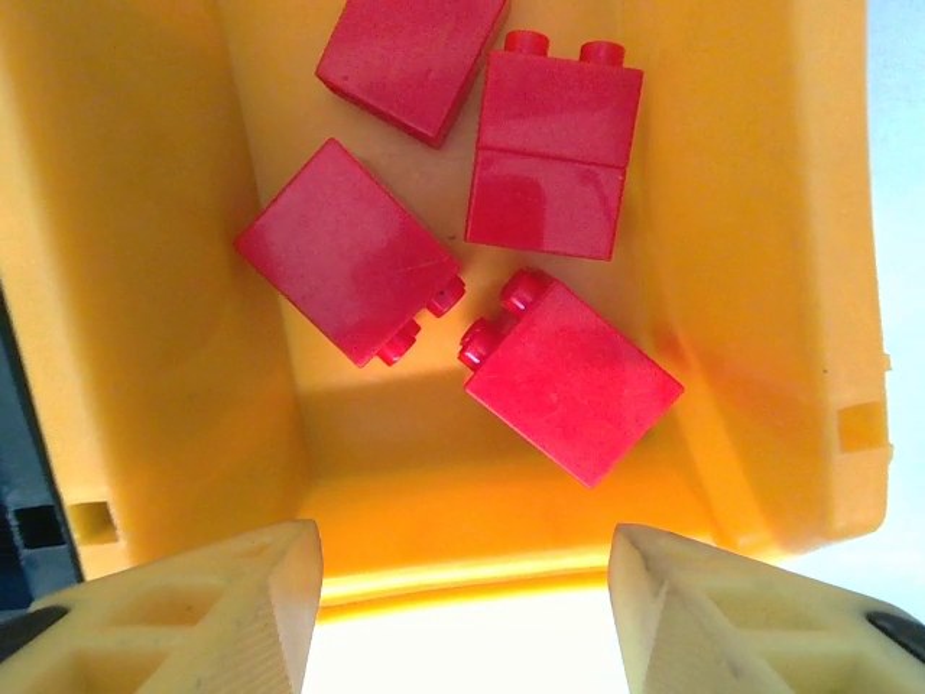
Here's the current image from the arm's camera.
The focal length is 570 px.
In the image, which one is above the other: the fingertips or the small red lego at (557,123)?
In the image, the small red lego at (557,123) is above the fingertips.
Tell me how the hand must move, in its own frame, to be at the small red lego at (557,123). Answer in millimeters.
Measured from the fingertips in the gripper's frame, the small red lego at (557,123) lies 17 millimeters right, 62 millimeters up and 50 millimeters forward.
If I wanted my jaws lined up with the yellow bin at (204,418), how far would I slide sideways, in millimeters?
In the left-right direction, the yellow bin at (204,418) is displaced from the claw by 50 millimeters left.
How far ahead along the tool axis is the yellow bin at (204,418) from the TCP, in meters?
The axial distance from the jaws to the yellow bin at (204,418) is 0.021 meters.
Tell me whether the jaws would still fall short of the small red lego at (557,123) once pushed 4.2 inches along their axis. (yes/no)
No
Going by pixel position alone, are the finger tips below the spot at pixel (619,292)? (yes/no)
Yes.
